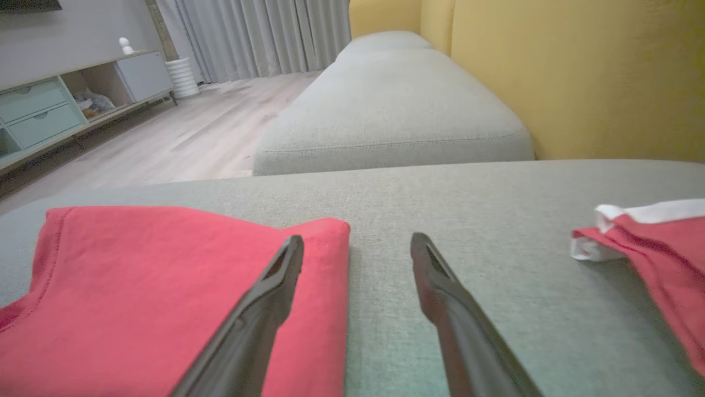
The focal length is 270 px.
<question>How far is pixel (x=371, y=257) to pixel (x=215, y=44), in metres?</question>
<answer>3.958 m</answer>
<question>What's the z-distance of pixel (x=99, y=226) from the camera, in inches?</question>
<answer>7.0 in</answer>
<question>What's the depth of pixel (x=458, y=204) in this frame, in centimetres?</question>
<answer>24.5 cm</answer>
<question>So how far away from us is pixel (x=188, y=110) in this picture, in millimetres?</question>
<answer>2342 mm</answer>
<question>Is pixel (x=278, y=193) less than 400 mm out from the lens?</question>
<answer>yes</answer>
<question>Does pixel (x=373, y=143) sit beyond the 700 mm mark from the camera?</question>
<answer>no</answer>
